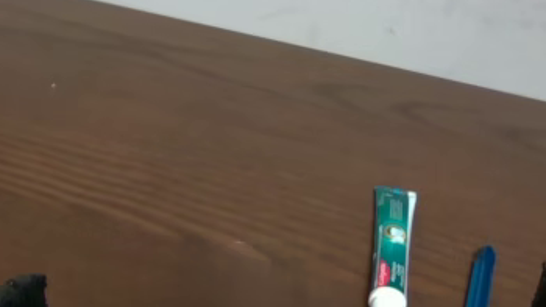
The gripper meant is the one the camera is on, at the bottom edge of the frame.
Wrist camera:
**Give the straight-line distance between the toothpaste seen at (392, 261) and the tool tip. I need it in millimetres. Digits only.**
235

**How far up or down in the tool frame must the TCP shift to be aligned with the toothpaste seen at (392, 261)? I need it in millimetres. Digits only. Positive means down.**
145

